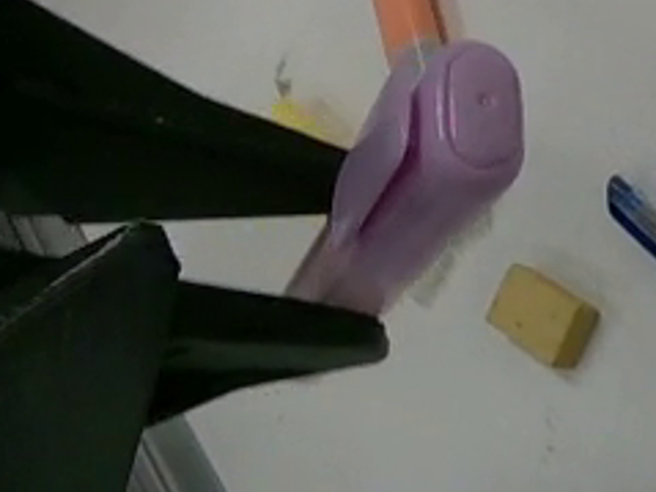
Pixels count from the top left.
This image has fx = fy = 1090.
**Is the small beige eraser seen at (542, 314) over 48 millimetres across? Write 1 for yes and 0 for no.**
0

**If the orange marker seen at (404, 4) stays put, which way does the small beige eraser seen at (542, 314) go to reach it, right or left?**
Left.

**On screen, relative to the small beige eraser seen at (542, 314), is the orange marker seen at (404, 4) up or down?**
Up.

